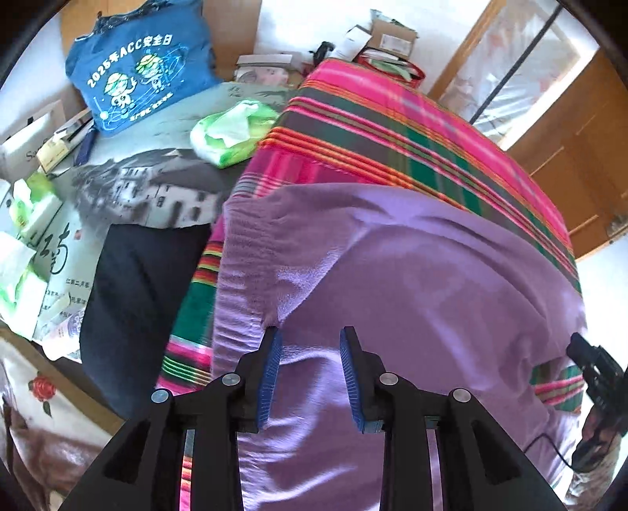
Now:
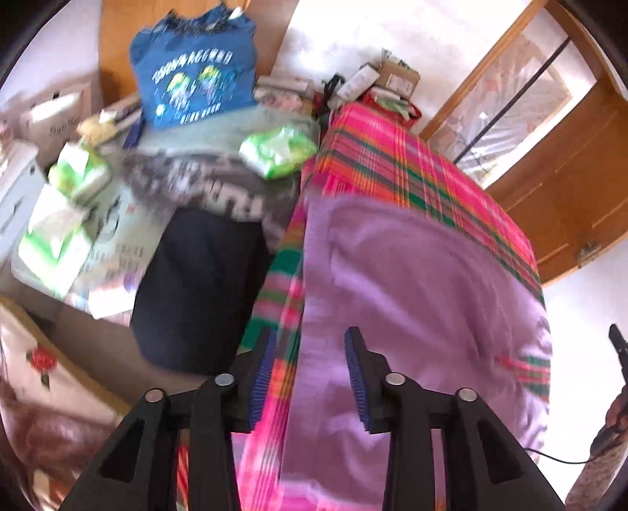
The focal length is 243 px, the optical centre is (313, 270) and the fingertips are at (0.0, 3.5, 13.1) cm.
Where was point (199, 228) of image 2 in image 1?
[127, 250]
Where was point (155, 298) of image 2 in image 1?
[96, 332]
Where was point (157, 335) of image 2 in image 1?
[103, 371]
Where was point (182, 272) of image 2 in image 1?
[116, 302]
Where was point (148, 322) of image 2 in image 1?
[93, 359]
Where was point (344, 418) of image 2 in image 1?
out of view
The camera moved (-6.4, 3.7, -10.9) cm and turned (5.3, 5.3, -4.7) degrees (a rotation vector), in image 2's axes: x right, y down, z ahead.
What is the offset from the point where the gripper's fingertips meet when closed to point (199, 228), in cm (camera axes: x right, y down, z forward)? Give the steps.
Same point in image 1: (127, 250)
Lens distortion: too large to triangulate
Depth by eye ~ 29.9 cm
Right of the camera ~ -15.4 cm
Down from the camera ~ -5.6 cm
Offset = (right, down, depth) - fingertips = (-15.4, -5.6, 29.9) - (0.0, 3.5, 13.1) = (-15.4, -9.1, 16.8) cm
Would the fingertips close on that exact spot? no
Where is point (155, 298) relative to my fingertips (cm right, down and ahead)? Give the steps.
Same point in image 1: (96, 332)
Lens distortion: too large to triangulate
Depth by eye ~ 25.4 cm
Right of the camera ~ -19.6 cm
Down from the camera ~ 3.5 cm
Offset = (right, down, depth) - fingertips = (-19.6, 3.5, 25.4) - (0.0, 3.5, 13.1) = (-19.6, 0.0, 12.3) cm
Would the fingertips close on that exact spot? no
